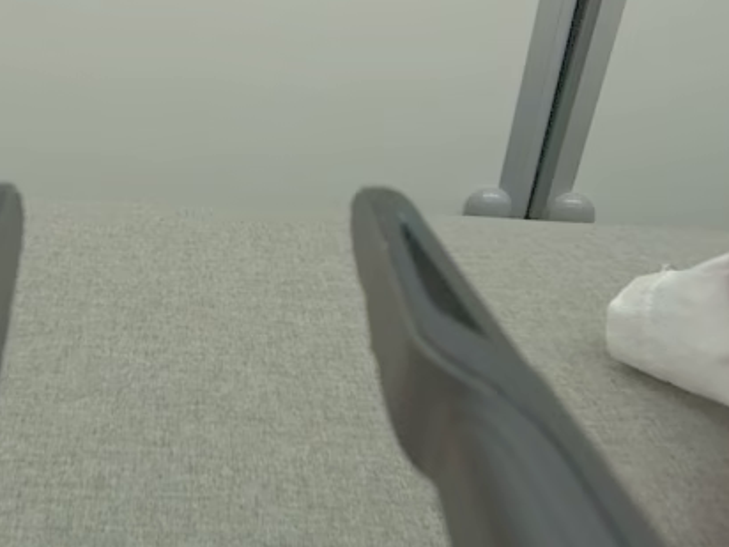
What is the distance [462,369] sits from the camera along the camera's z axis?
0.08 m

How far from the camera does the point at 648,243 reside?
18.06 inches

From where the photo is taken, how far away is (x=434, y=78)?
2.338 feet

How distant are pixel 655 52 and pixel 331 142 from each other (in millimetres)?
268

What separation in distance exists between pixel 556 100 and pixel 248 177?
26.8cm

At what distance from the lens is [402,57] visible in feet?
2.29

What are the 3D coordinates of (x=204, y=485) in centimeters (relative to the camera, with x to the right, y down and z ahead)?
(-5.0, 6.5, 27.2)

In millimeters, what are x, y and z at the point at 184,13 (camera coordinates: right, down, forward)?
(-140, -204, 656)

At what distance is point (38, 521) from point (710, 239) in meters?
0.36

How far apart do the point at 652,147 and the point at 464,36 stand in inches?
7.70

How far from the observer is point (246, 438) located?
0.29 m

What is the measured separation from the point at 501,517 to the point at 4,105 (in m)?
0.70

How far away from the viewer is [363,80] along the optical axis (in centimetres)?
70.5

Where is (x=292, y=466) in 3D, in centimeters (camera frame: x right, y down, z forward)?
(-2.4, 6.1, 28.4)

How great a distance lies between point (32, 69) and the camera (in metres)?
0.67

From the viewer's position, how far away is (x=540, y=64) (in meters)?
0.72

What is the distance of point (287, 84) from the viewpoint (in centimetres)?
69.8
